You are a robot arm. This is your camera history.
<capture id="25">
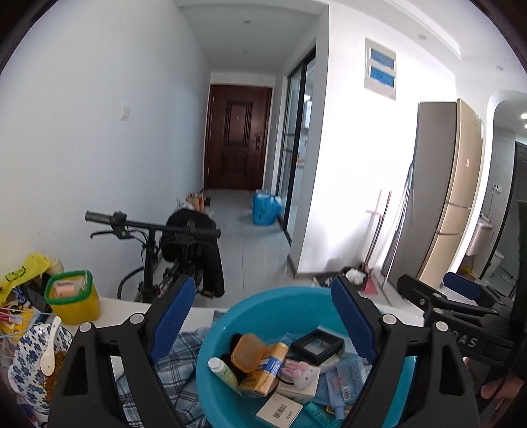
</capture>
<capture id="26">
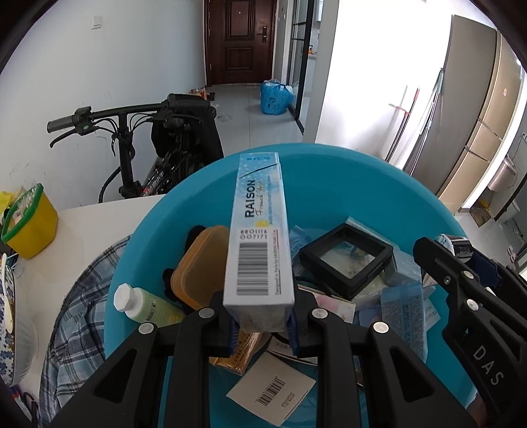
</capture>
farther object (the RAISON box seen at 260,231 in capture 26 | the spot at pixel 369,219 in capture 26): the spot at pixel 369,219 in capture 26
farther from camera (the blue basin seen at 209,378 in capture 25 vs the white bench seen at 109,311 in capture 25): the white bench
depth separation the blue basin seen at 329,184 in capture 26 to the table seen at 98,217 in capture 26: 42 millimeters
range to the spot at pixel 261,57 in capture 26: 2750 millimeters
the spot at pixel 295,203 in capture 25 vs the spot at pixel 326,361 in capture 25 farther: the spot at pixel 295,203 in capture 25
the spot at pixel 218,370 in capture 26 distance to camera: 142 millimeters
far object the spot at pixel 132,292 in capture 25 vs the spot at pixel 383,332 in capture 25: the spot at pixel 132,292 in capture 25
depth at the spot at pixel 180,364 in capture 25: 264 millimeters
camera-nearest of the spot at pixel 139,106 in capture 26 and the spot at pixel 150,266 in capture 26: the spot at pixel 150,266 in capture 26
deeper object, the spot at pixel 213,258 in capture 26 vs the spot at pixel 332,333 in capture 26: the spot at pixel 213,258 in capture 26
